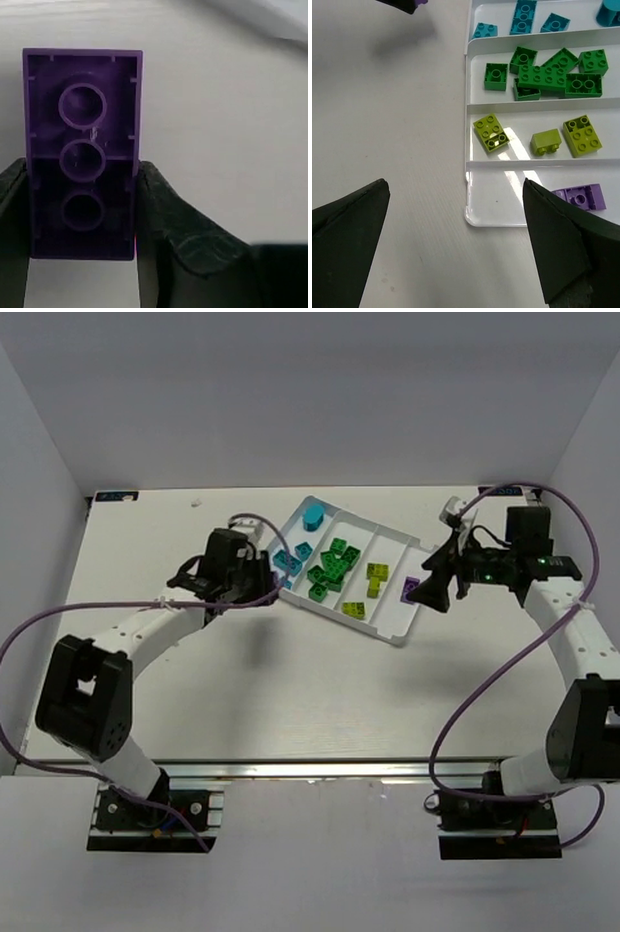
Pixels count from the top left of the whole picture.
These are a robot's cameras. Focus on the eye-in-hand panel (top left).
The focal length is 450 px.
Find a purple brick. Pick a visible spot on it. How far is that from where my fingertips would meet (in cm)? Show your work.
Where the fingertips would meet: at (84, 171), depth ≈ 14.9 cm
Purple brick: at (82, 111), depth ≈ 12.8 cm
Forward = object depth − fingertip depth = 12.8 − 14.9 = -2.1 cm
Right of the fingertips ≈ 0.0 cm
Down from the fingertips ≈ -1.9 cm
Total distance = √(forward² + right² + down²) = √((-2.1)² + 0.0² + (-1.9)²) = 2.8 cm
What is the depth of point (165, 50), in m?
0.21
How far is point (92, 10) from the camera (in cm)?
19.9
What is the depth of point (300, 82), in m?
0.23
